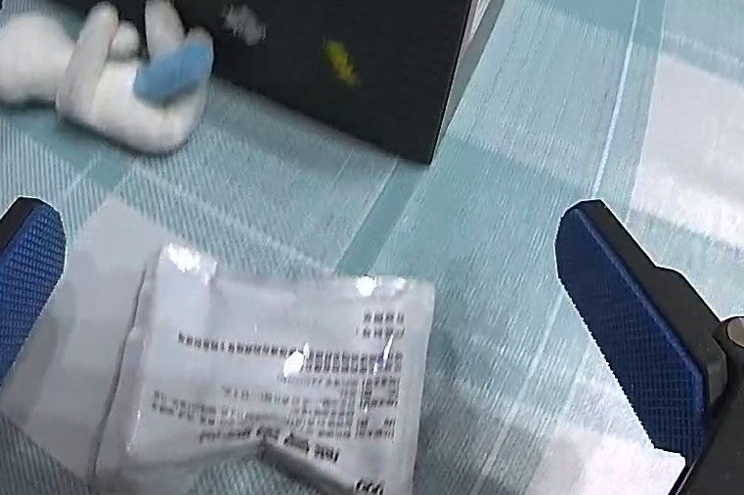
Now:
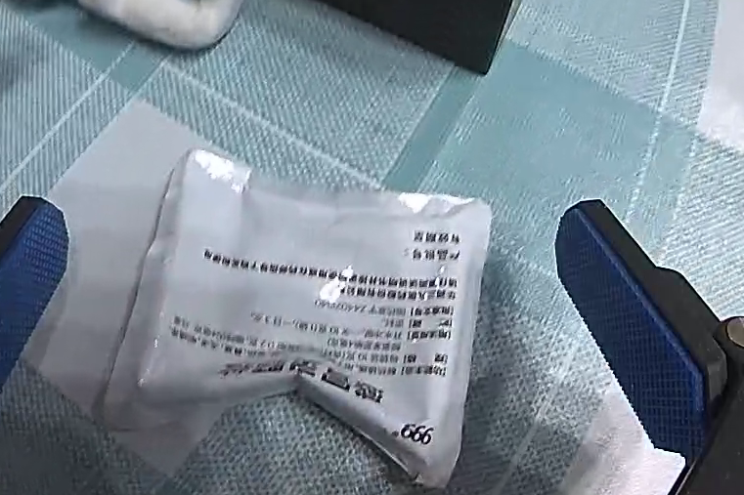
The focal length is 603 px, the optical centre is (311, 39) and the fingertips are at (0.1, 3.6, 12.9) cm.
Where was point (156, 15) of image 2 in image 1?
[127, 122]
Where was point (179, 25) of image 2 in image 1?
[147, 132]
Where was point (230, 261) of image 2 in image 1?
[201, 342]
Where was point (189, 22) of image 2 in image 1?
[156, 129]
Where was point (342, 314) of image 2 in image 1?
[302, 387]
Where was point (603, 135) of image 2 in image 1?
[539, 217]
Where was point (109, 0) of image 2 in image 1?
[84, 109]
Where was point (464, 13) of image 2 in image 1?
[405, 115]
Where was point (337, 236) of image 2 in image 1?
[295, 318]
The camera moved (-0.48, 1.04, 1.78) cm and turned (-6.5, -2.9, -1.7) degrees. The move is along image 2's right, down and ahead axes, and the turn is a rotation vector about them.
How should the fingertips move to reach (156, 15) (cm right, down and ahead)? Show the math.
Same point in image 1: (127, 122)
Lens distortion: too large to triangulate
Depth ≈ 16.4 cm
Right of the camera = (x - centre x) · depth / focal length = (156 - 311) · 16.4 / 603 = -4.2 cm
Down from the camera = (y - centre y) · depth / focal length = (15 - 39) · 16.4 / 603 = -0.7 cm
Offset = (right, down, depth) - fingertips = (-4.2, -0.7, 16.4) - (0.1, 3.6, 12.9) = (-4.3, -4.3, 3.5) cm
If I closed now, would that point be between the fingertips? no
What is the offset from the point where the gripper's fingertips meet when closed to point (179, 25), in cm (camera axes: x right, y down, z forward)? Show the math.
Same point in image 1: (147, 132)
Lens distortion: too large to triangulate
Depth ≈ 16.4 cm
Right of the camera = (x - centre x) · depth / focal length = (179 - 311) · 16.4 / 603 = -3.6 cm
Down from the camera = (y - centre y) · depth / focal length = (25 - 39) · 16.4 / 603 = -0.4 cm
Offset = (right, down, depth) - fingertips = (-3.6, -0.4, 16.4) - (0.1, 3.6, 12.9) = (-3.7, -4.0, 3.5) cm
If I closed now, would that point be between the fingertips? no
